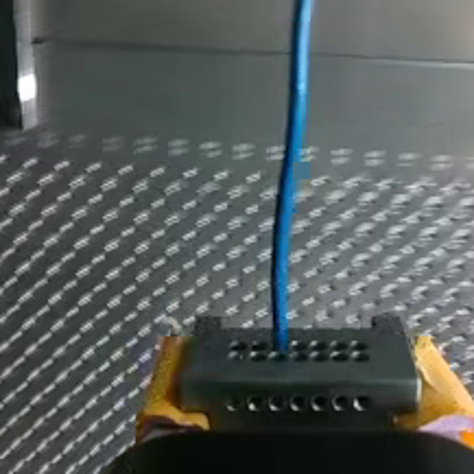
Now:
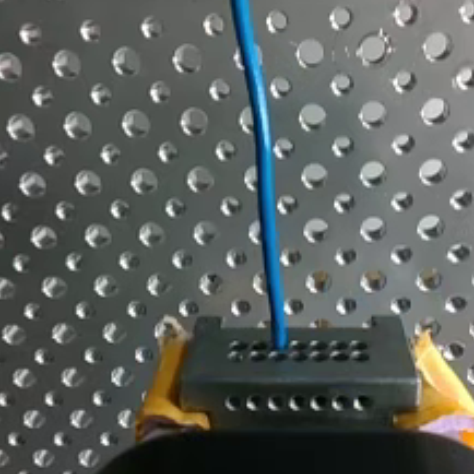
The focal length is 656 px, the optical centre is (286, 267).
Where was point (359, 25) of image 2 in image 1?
[198, 177]
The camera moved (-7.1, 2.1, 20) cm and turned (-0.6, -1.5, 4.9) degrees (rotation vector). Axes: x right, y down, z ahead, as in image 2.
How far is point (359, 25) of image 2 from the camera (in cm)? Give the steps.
Match in image 1: (198, 177)
Lens distortion: small
With the camera's turn undone = (198, 177) rotated by (0.6, 1.5, -4.9) degrees = (208, 177)
Parallax in y = 177 - 25 = 152 px
Pixels from centre = 177 - 267 = -90 px
Depth = (focal length * move down - pixels from centre * move ahead) / parallax = (656 * 2.1 - (-90) * 20) / 152 = (1377.6 - (-1800)) / 152 = 3177.6 / 152 = 20.9 cm
